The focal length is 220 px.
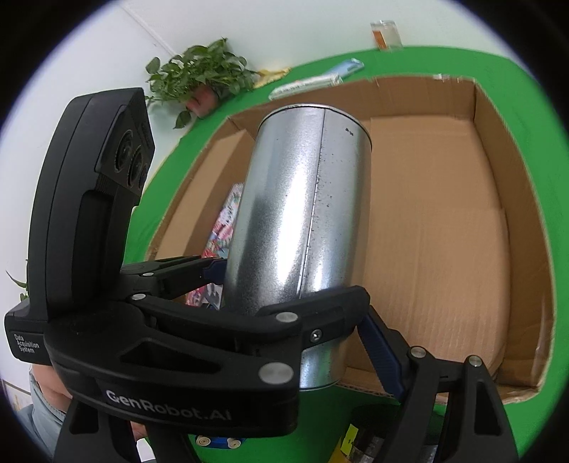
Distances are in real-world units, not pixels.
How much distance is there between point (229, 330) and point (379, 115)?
0.369 meters

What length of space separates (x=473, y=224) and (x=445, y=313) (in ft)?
0.310

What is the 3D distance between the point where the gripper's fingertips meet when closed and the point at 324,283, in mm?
36

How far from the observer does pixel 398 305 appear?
0.174m

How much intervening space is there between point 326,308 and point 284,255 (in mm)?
34

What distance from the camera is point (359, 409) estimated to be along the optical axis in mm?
146

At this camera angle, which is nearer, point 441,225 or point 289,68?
point 441,225

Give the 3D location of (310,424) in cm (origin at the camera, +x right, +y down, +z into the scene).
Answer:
(2.4, 17.3, 16.0)

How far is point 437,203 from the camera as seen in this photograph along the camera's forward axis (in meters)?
0.189

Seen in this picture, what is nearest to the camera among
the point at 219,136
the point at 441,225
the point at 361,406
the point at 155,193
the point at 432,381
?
the point at 432,381

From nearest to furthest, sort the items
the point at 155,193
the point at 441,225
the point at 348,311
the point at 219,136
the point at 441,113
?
the point at 348,311 → the point at 441,225 → the point at 441,113 → the point at 219,136 → the point at 155,193

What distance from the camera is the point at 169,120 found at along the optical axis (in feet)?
2.448

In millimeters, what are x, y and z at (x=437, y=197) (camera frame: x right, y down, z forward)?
(165, -52, 192)

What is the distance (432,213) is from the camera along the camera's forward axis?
0.189 meters

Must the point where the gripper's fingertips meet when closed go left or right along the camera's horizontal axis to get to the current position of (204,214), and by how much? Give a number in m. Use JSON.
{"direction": "left", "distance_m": 0.106}

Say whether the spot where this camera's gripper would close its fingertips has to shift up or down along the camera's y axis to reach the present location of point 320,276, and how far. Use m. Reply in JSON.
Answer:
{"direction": "up", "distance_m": 0.022}

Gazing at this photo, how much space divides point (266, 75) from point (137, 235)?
78.6cm

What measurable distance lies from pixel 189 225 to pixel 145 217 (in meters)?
0.458

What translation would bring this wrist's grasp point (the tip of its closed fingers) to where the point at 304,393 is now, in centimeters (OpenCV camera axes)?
(1.7, 10.7, 4.8)

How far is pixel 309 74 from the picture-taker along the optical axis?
548mm

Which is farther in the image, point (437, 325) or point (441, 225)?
point (441, 225)

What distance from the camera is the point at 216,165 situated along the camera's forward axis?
0.305 meters

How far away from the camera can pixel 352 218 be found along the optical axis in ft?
0.378

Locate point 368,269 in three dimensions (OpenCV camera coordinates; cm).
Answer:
(8.2, 2.4, 20.3)

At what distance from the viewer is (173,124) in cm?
76.4

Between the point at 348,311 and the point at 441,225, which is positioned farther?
the point at 441,225

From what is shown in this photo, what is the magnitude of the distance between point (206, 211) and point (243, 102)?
60.7 centimetres
